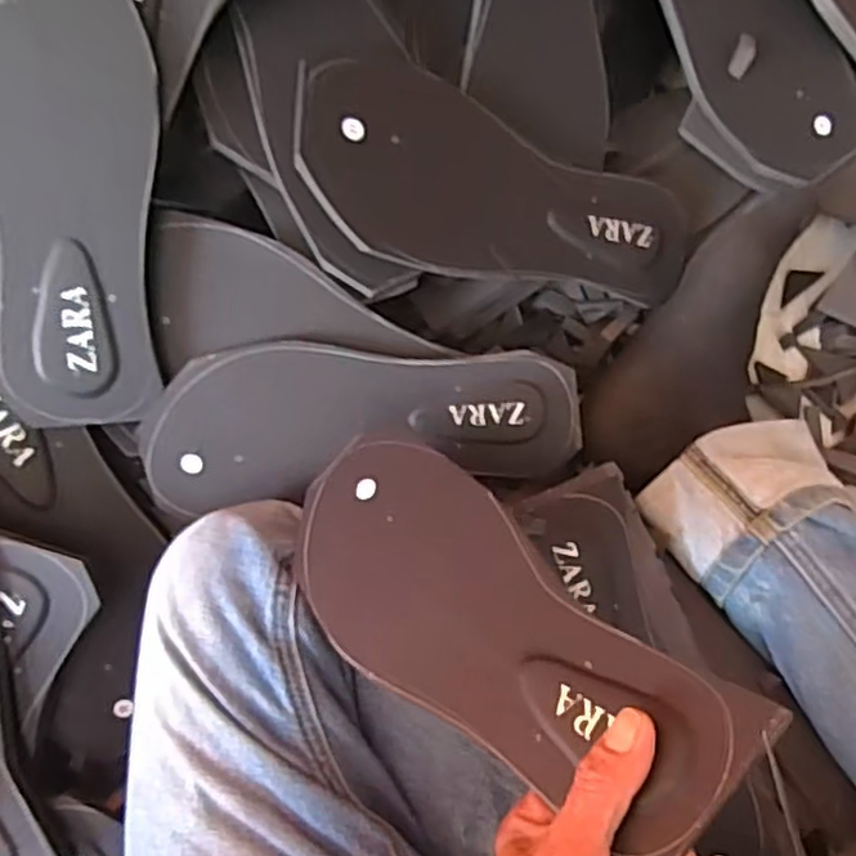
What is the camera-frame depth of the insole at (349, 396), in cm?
47.1
